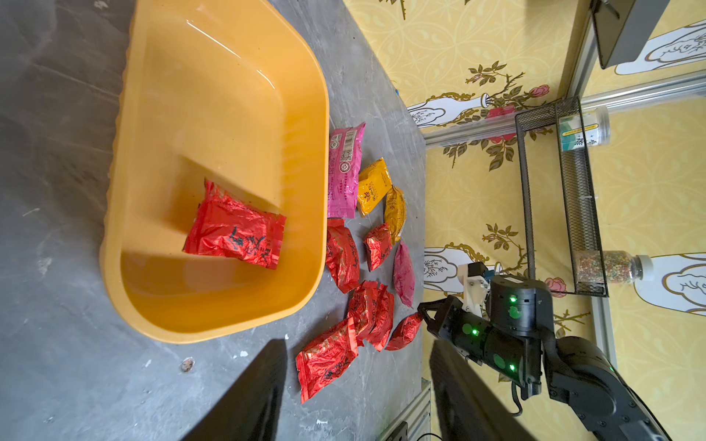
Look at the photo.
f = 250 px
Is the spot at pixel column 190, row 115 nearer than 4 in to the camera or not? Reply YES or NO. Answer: NO
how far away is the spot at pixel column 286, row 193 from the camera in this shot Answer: 28.2 cm
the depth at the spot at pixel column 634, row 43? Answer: 34.4 cm
